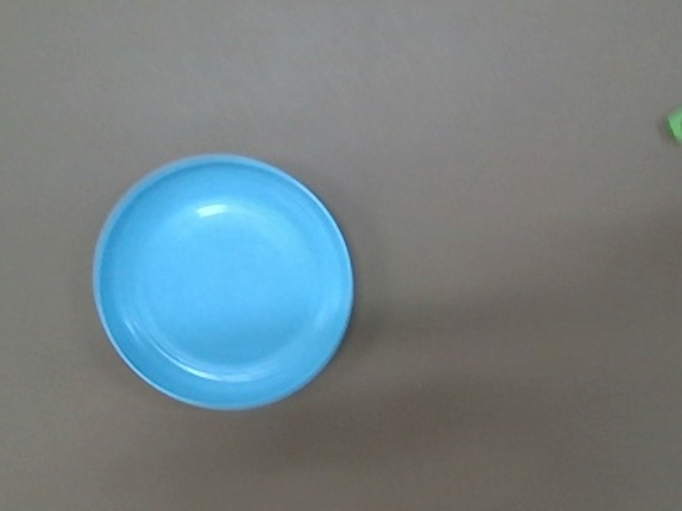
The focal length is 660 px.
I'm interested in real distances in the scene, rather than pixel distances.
Query: What distance is there between pixel (271, 193) and pixel (153, 78)? No need to be exact.
Result: 13 centimeters
Query: What's the z-distance of pixel (36, 176) from the camera? No need to be exact.
Result: 52 centimeters
Query: camera to pixel (220, 176) distance pls
No need to be exact.
Result: 51 centimeters
Query: Tell me how far into the scene pixel (522, 230) sits, measured from the camera. No need to be exact.
Result: 53 centimeters
Query: What depth does the camera see pixel (153, 78) at? No need to be exact.
Result: 51 centimeters
Query: Depth of pixel (154, 9) from the viewer? No need to be exact.
Result: 50 centimeters
Query: What's the z-distance of pixel (332, 63) from the camera? No need to be exact.
Result: 51 centimeters
Query: What depth does the camera see pixel (271, 193) at? No need to be exact.
Result: 51 centimeters
